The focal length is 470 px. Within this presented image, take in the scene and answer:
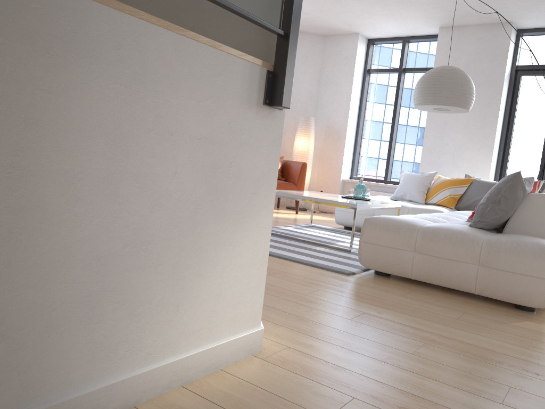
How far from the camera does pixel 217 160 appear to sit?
1474 millimetres

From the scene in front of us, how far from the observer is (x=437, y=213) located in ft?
14.7

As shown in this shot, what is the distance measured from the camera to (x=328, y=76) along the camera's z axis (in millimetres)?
8092

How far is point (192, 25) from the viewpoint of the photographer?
165cm

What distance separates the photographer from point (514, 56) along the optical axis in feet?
22.1

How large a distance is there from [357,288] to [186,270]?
1.76 m

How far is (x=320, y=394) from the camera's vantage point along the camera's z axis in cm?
152

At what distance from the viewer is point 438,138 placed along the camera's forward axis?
7013 mm

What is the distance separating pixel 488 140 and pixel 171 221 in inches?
248

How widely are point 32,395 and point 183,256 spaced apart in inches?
20.5

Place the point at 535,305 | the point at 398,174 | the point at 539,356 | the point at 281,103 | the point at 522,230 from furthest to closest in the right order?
the point at 398,174
the point at 522,230
the point at 535,305
the point at 539,356
the point at 281,103

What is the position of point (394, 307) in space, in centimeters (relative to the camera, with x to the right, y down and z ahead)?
(68, 57, 264)

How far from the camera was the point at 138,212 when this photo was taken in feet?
4.11

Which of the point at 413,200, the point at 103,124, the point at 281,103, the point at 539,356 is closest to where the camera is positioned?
the point at 103,124

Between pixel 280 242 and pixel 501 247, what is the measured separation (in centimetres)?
196

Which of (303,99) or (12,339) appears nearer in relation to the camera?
(12,339)

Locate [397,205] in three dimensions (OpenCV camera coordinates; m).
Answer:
(1.32, 0.01, 4.98)

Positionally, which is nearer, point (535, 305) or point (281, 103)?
point (281, 103)

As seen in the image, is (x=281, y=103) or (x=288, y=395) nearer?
(x=288, y=395)

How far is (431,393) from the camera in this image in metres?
1.61

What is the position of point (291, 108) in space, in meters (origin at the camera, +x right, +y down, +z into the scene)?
(0.33, -1.66, 8.16)

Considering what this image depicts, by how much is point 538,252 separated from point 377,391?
68.2 inches

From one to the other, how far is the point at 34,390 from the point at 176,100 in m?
0.80
